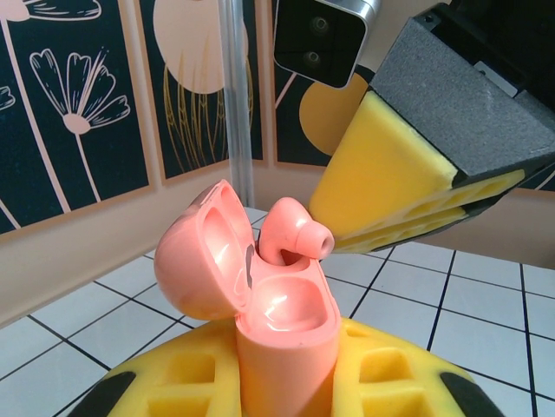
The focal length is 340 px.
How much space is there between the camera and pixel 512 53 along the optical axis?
0.354ft

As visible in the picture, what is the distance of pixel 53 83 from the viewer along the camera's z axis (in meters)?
0.51

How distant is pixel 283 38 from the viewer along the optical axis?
0.16m

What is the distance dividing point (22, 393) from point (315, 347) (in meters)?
0.44

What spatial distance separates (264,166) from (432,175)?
0.80 meters

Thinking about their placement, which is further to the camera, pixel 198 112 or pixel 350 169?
pixel 198 112

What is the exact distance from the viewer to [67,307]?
502 millimetres

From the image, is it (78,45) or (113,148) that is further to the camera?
(113,148)

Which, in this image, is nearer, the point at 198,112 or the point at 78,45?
the point at 78,45

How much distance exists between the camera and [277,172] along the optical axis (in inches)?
33.98

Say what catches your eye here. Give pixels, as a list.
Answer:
- pink charging case (282, 326)

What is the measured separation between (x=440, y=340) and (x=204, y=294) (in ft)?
1.43

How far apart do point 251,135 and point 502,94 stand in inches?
31.45

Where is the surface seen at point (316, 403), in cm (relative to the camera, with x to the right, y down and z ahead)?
(0.8, 3.7, 6.5)

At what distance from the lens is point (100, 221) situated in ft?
1.99

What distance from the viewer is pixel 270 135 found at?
83.9 cm

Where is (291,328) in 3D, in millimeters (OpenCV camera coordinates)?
(3, 25, 71)

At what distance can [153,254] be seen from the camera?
64.6 centimetres
